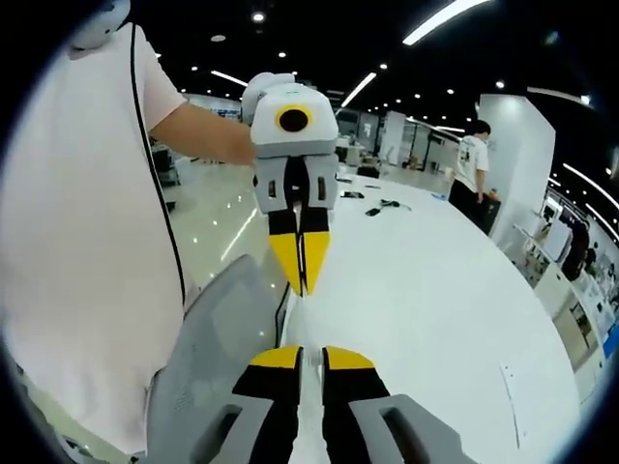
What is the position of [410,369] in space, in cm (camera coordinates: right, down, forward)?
(20.6, 24.8, 33.0)

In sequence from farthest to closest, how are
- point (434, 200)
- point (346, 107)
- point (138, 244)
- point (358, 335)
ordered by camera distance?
1. point (346, 107)
2. point (434, 200)
3. point (358, 335)
4. point (138, 244)

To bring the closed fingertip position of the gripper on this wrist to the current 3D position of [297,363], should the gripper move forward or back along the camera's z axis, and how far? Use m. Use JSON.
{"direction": "back", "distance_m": 0.044}

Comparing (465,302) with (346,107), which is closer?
(465,302)

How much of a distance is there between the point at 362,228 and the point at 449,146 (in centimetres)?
698.7

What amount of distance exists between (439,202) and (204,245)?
252.3 cm

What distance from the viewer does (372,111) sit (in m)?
5.43

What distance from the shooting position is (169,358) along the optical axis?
178 millimetres

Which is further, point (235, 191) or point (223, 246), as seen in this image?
point (235, 191)

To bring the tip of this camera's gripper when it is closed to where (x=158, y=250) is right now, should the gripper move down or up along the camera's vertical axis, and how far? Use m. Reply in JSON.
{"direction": "up", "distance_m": 0.054}

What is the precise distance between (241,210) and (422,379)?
3.22 metres

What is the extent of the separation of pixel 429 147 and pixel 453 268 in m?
6.89

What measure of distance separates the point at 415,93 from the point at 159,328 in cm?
605.6

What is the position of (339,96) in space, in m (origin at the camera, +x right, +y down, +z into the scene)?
(0.973, -5.021, 5.256)

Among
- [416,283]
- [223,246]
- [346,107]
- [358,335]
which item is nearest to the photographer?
[358,335]

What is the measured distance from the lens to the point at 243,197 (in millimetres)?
3537

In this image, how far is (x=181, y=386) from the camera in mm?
174

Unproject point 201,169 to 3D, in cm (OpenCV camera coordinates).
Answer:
(-304.9, -224.0, 484.3)

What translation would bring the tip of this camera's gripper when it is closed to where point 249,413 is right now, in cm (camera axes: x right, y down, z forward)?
(-3.0, -0.6, -8.3)

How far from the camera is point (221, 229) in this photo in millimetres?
2592

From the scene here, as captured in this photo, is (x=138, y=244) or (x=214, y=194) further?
(x=214, y=194)

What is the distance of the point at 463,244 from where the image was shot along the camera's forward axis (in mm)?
821

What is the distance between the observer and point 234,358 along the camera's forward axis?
0.28 m

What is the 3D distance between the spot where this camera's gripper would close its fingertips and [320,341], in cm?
29.1

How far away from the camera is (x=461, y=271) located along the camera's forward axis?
62.9 cm

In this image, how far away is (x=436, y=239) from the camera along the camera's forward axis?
82.1 centimetres

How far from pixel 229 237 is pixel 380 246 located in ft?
7.13
